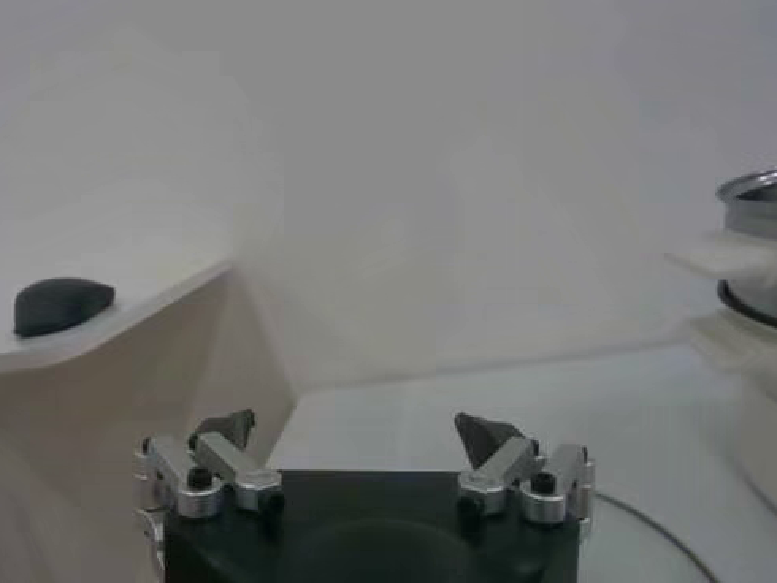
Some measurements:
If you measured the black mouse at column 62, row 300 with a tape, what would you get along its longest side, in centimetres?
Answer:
9.0 centimetres.
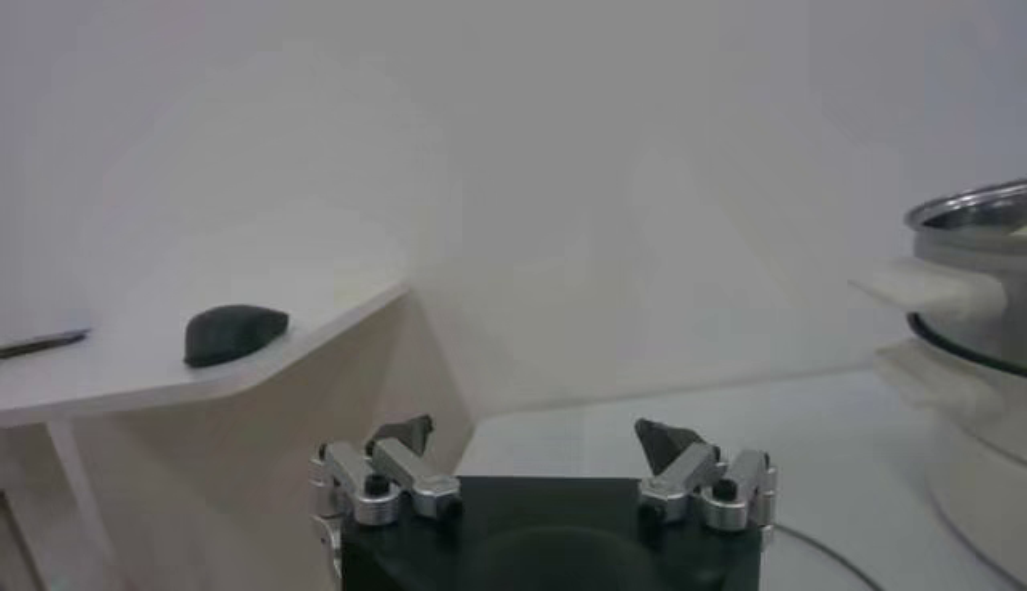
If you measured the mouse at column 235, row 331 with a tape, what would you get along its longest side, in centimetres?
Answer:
8.9 centimetres.
